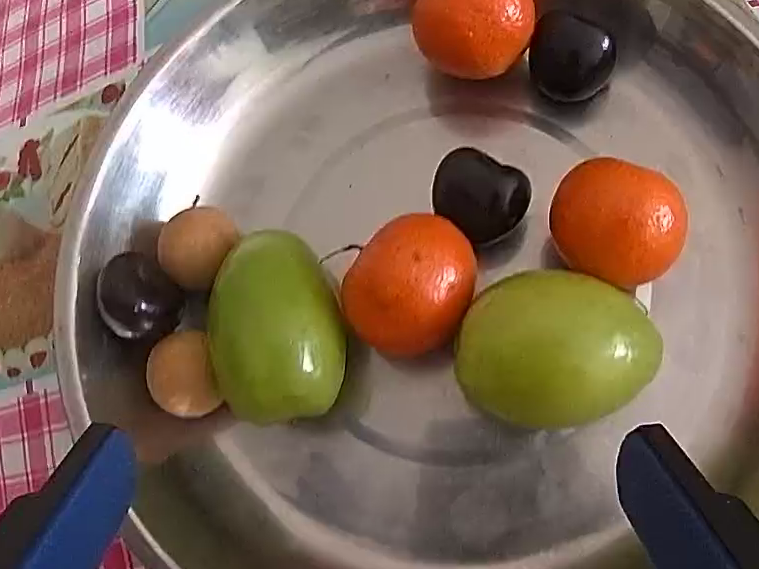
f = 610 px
How wide is the tangerine at column 411, row 282, so I know how far to open the claw?
Answer: 3.0 centimetres
Where along the depth axis is the tangerine at column 411, row 282, counting from the camera?
Answer: 14.6 centimetres
Let me check the distance from the tangerine at column 411, row 282 to the steel bowl at column 400, row 549.
Answer: 7.5 centimetres
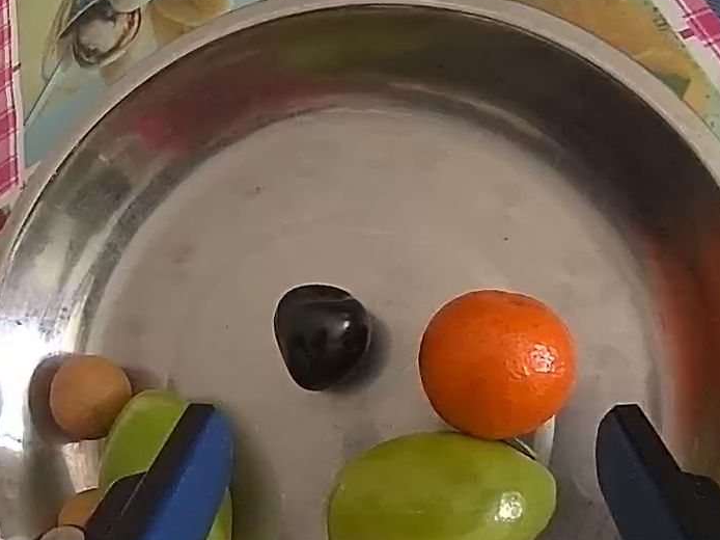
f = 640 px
How wide is the orange at column 495, row 353, so I know how far to open the claw?
Answer: 3.6 centimetres
Where along the depth axis is the metal bowl, counting from the camera?
Answer: 18.9 centimetres
Let me check the distance from the metal bowl at column 409, row 147 to the orange at column 495, row 353.
Answer: 7.6 centimetres
